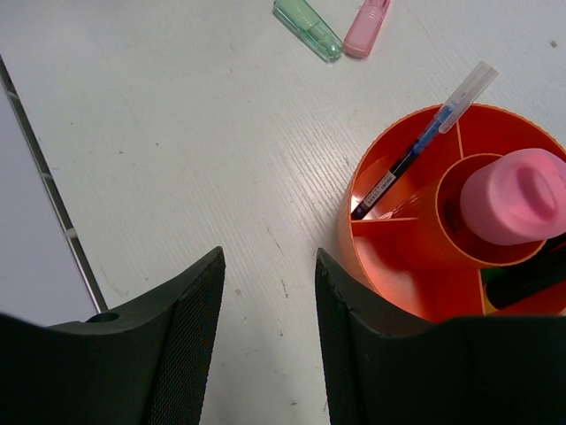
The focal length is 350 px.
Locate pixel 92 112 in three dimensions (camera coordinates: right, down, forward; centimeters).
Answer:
(-18.6, -10.3, 33.4)

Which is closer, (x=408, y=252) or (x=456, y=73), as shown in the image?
(x=408, y=252)

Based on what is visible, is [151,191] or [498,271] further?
[151,191]

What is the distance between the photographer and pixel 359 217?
0.849 feet

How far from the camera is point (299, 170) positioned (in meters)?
0.316

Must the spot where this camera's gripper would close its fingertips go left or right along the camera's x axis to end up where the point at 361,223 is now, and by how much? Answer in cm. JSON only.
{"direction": "right", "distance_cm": 5.4}

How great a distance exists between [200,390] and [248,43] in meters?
0.323

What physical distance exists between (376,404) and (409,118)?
0.199m

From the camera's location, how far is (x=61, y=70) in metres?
0.343

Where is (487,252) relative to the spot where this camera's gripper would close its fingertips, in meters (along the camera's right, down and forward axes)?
(0.118, 0.003, 0.037)

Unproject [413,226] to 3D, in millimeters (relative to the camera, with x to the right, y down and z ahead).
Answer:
(81, 5, 216)

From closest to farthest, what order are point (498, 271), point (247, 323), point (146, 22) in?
point (498, 271)
point (247, 323)
point (146, 22)

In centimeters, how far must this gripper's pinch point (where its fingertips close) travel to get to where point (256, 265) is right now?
15.5

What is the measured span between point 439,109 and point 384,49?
0.480ft

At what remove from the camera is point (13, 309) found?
0.987ft

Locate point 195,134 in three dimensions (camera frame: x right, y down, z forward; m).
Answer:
(-0.083, -0.078, 0.326)

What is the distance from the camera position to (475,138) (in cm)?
24.3

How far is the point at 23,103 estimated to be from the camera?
33.9cm

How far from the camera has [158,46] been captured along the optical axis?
34.4cm

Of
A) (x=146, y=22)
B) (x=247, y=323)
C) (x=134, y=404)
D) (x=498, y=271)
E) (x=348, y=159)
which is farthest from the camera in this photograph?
(x=146, y=22)

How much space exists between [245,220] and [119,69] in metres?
0.200

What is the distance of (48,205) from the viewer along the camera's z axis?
31.7 cm

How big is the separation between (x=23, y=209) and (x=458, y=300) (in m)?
0.372

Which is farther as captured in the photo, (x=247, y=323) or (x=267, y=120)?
(x=267, y=120)

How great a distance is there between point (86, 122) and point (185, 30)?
0.134m

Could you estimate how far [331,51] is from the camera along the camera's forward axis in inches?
12.93

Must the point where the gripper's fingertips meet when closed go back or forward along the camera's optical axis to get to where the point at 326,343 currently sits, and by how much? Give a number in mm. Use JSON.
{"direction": "back", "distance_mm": 40}
